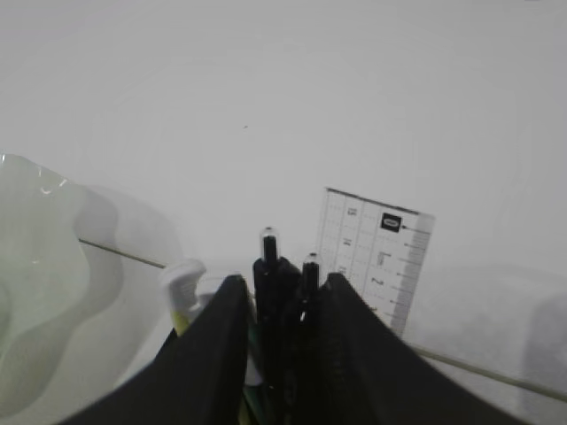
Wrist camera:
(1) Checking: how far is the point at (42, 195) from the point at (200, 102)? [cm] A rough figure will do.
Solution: About 20 cm apart.
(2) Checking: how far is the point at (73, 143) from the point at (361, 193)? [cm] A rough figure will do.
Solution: About 27 cm apart.
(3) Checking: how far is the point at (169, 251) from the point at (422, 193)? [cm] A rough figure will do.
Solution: About 19 cm apart.
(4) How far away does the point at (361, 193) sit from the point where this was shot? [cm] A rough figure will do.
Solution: About 34 cm from the camera.
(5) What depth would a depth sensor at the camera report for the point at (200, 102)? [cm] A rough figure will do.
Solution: Somewhere near 45 cm.
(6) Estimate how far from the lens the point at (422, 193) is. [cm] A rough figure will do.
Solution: Looks like 34 cm.
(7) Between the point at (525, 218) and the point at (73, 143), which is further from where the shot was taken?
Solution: the point at (73, 143)
